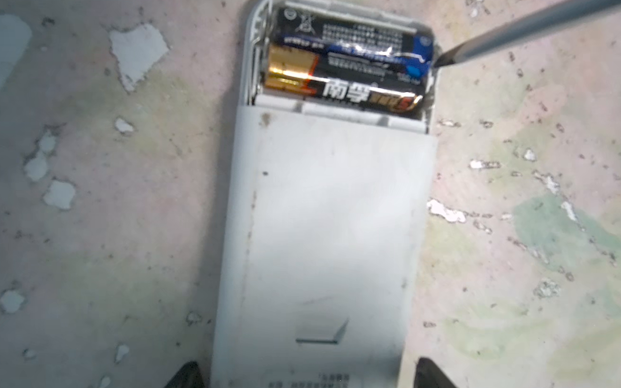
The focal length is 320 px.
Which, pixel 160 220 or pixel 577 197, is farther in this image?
pixel 577 197

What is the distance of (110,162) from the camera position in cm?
8.7

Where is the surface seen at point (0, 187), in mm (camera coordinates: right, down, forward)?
(-82, -2, 83)

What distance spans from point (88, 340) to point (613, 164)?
0.180 meters

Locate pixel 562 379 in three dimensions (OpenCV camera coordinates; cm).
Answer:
(9.5, 6.5, 12.2)

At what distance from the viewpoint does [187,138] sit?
89mm

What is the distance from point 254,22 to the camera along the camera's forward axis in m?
0.084

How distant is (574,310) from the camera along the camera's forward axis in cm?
11.9

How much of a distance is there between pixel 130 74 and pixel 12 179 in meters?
0.040

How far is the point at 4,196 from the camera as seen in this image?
0.273ft

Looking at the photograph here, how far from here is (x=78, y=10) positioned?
81 mm

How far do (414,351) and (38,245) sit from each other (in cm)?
11.9

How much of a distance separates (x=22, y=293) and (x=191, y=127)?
63 millimetres

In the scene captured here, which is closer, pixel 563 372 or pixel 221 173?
pixel 221 173

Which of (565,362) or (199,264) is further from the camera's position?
(565,362)

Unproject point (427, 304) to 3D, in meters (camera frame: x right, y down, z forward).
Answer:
(0.039, 0.035, 0.108)

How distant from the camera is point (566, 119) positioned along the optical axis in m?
0.109

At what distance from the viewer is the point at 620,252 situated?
4.70 inches

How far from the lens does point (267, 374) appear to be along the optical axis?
0.083 m

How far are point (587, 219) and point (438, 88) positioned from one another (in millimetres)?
72

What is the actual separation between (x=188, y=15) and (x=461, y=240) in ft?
0.346
